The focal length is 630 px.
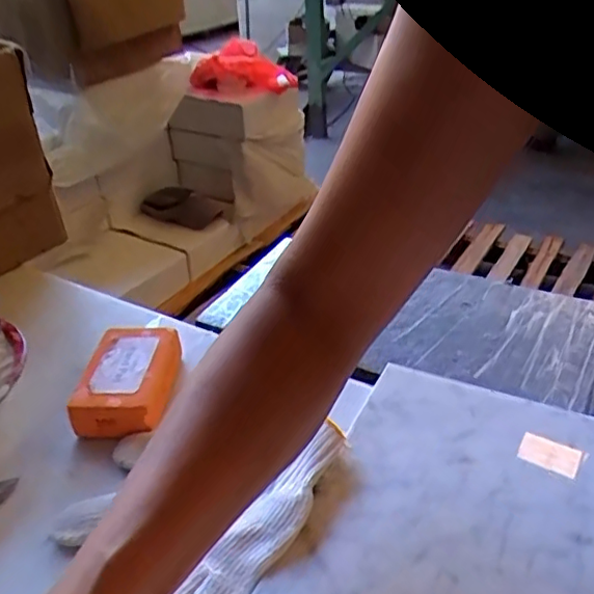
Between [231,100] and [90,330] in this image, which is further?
[231,100]

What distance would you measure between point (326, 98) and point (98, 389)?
2395 millimetres

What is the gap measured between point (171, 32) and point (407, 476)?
58.68 inches

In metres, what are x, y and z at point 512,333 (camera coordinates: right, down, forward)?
(0.264, 0.045, 0.768)

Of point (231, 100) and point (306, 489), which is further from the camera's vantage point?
point (231, 100)

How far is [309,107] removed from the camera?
259.4 cm

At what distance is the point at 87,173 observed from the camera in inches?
62.81

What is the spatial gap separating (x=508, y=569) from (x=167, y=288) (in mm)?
1385

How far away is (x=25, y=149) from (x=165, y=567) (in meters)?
0.48

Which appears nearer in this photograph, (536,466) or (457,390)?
(536,466)

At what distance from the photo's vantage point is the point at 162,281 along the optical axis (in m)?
1.62

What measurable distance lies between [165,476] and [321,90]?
254.3 centimetres

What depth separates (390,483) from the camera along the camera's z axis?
387 millimetres

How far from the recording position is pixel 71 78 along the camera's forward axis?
1.50 m

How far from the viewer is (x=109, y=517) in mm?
257

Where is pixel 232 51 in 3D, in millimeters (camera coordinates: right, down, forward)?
(-179, -678, 1733)

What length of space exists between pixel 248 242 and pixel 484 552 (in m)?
1.52

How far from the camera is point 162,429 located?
291 mm

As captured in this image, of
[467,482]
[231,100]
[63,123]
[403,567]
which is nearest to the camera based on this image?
[403,567]

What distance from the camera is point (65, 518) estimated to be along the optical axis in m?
0.38

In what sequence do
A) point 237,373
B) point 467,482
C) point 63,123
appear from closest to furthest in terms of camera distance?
point 237,373, point 467,482, point 63,123

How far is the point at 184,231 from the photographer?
1689 mm

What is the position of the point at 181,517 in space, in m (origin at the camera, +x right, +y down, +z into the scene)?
(-0.048, 0.091, 0.259)
